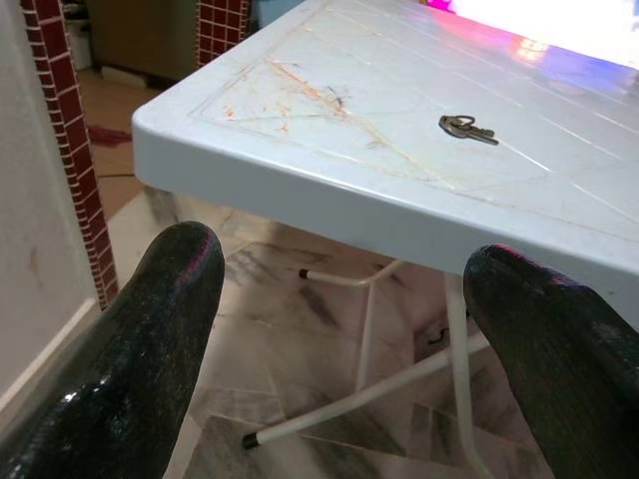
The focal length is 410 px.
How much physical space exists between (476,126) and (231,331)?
0.747 meters

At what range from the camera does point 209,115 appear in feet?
0.874

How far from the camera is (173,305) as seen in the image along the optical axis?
0.070 meters

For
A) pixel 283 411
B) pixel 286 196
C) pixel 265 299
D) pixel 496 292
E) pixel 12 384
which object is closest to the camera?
pixel 496 292

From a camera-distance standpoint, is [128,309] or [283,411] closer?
[128,309]

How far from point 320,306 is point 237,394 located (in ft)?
0.984

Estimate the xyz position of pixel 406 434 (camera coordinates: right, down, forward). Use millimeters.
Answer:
(182, 416, 860)

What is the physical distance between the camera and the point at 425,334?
1.039m

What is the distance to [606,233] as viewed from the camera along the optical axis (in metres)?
0.262

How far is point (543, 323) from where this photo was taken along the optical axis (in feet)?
0.239

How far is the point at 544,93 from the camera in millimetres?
507

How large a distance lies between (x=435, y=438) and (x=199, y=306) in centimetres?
92.5

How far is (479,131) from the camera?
341mm

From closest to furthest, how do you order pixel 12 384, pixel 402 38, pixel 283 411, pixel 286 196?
pixel 286 196
pixel 402 38
pixel 12 384
pixel 283 411

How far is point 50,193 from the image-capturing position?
66.0 cm

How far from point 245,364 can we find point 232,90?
2.332 ft

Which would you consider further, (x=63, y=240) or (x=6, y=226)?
(x=63, y=240)

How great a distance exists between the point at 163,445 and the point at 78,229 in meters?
0.790

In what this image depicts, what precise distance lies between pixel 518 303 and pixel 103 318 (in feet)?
0.251

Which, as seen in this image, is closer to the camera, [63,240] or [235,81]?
[235,81]

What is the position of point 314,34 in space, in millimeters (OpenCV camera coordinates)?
(-9, -242, 471)

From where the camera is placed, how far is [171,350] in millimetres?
68

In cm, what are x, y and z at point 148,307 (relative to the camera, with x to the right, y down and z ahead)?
(-2.8, 1.1, 6.6)
